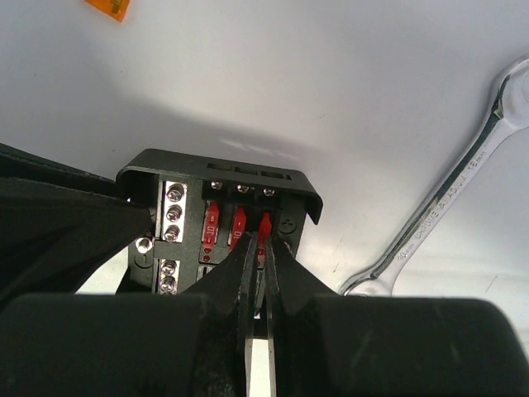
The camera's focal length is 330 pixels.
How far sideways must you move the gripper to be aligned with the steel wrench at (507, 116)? right 13 centimeters
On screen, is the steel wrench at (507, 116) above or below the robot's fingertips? above
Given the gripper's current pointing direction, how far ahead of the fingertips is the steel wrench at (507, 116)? 6 centimeters
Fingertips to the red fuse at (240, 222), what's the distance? 1 centimeter
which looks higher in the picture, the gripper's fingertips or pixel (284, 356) the gripper's fingertips
